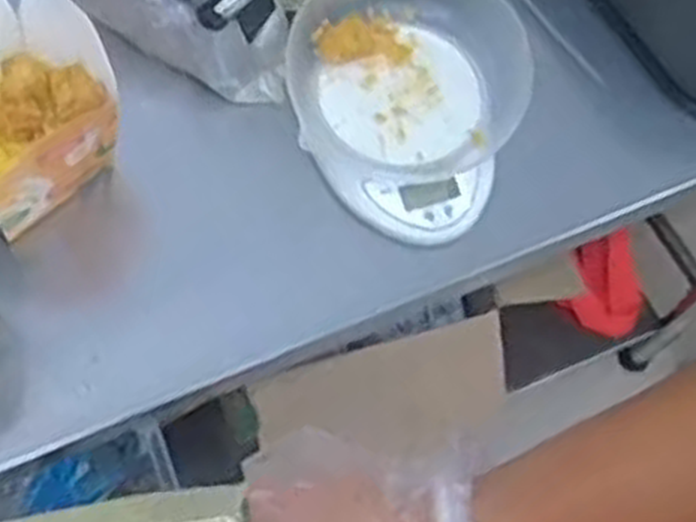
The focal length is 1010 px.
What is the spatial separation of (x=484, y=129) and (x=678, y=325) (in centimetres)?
95.5

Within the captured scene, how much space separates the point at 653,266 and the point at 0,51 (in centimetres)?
110.7

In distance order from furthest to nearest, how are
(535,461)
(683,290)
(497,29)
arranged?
(683,290), (497,29), (535,461)

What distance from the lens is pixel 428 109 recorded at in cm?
67.7

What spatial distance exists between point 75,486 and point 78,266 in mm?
402

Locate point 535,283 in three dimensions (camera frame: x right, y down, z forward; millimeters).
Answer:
(257, 31, 1467)

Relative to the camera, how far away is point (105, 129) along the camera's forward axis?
0.614 metres

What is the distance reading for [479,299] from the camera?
1.219 metres

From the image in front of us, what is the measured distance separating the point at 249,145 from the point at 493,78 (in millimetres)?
172

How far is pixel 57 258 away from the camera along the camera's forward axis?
2.303 ft

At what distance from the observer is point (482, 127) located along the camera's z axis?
68.8 cm

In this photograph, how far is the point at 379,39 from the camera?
693 millimetres

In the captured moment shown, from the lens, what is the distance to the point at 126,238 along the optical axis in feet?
2.321

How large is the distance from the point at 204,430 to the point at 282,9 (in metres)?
0.613

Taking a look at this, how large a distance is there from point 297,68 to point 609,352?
95.7 cm

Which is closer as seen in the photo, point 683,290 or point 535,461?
point 535,461

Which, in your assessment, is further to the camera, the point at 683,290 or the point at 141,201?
the point at 683,290

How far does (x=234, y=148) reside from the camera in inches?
27.95

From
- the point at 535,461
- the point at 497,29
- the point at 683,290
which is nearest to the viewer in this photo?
the point at 535,461

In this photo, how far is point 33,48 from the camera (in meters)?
0.643

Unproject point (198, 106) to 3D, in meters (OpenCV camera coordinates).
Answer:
(-0.106, -0.108, 0.699)

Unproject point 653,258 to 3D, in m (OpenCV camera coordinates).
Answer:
(0.430, -0.005, 1.506)
